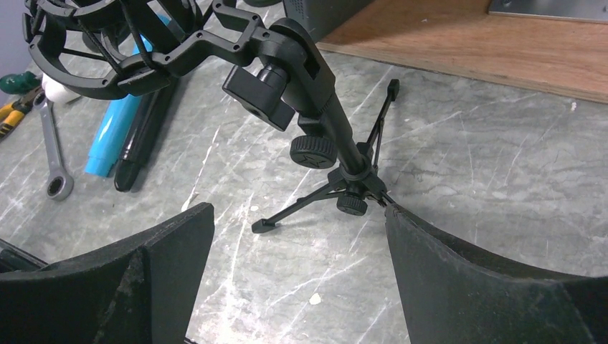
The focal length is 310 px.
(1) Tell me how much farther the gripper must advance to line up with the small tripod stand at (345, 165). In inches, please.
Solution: 2.1
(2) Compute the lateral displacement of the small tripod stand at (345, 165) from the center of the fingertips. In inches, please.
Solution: right 1.1
